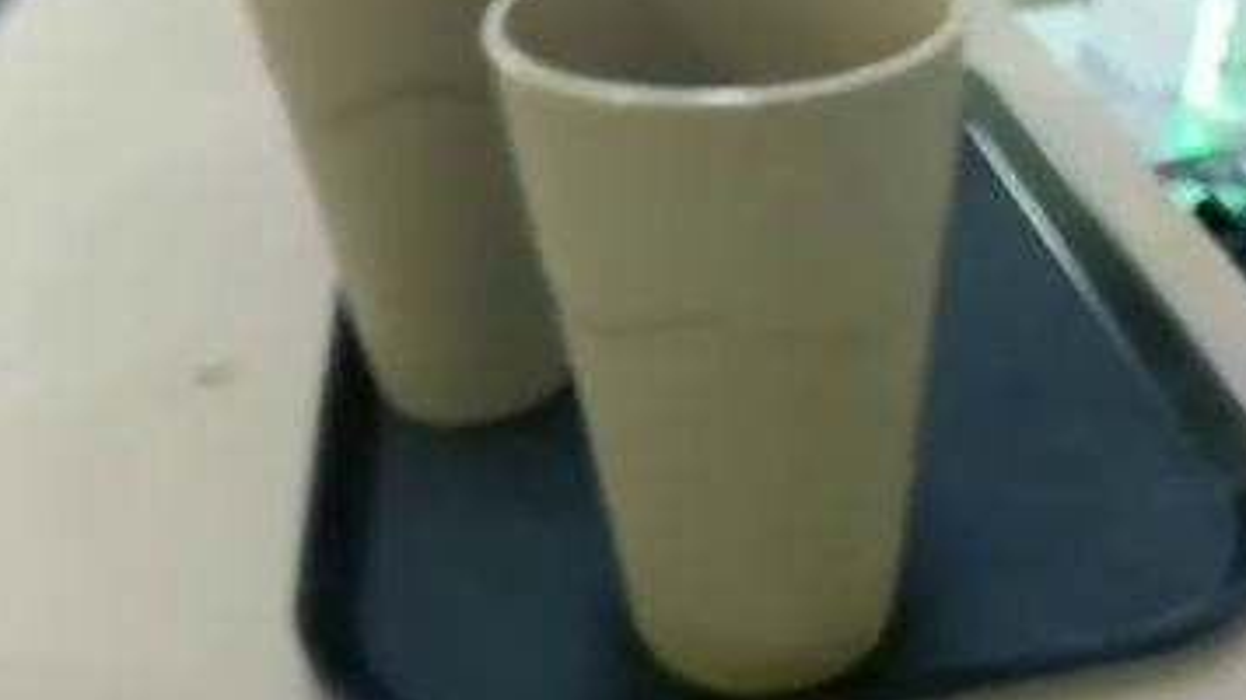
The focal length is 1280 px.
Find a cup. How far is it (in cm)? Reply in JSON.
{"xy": [729, 99], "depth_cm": 19.4}
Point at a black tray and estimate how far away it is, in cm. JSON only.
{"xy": [1100, 512], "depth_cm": 33.2}
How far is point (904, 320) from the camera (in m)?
0.235
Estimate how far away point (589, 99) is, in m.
0.200
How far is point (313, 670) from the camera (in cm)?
29.9
